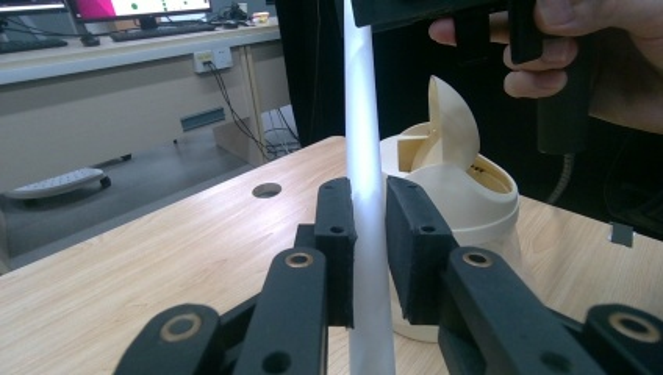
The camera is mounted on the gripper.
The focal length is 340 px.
The distance from the camera to the kettle at (469, 194) is 24.2cm.
From the viewpoint of this photo, the surface at (258, 96) is 169.6cm away.
Of the surface at (286, 110) and the rod at (360, 117), the one farther from the camera is the surface at (286, 110).
The surface at (286, 266) has a depth from the camera of 6.8cm.
